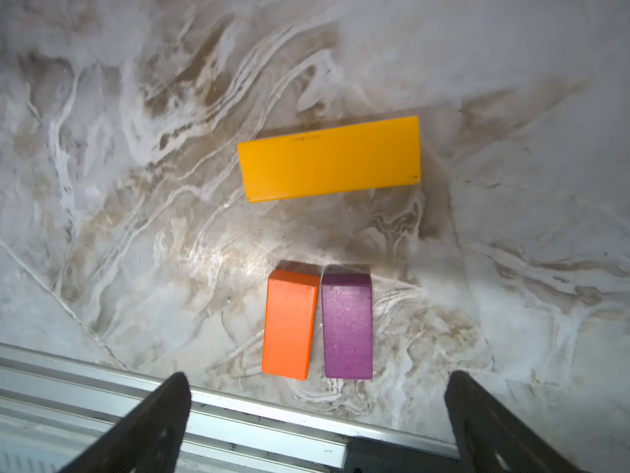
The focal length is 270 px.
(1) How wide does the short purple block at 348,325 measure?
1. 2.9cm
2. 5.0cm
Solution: 1.
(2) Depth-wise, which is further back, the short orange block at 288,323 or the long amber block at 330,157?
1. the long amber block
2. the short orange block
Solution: 2.
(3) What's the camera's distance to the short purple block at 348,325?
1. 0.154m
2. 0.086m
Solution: 1.
